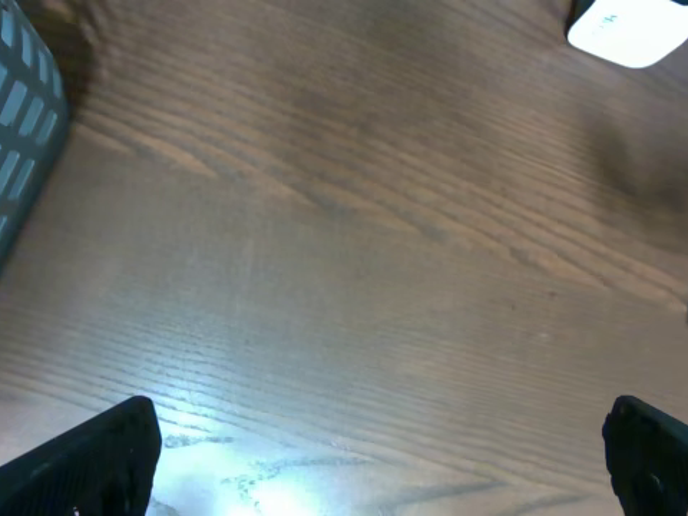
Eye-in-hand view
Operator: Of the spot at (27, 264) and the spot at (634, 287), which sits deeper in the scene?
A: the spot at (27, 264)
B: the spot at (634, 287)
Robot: B
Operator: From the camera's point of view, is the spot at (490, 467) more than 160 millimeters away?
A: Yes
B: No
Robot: A
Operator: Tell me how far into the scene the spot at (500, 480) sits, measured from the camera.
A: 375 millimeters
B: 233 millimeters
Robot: A
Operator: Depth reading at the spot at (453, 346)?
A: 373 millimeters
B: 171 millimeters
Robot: A
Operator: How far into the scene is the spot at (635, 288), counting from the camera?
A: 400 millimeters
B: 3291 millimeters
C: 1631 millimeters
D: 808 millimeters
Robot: A
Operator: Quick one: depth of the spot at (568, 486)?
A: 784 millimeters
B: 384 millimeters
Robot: B
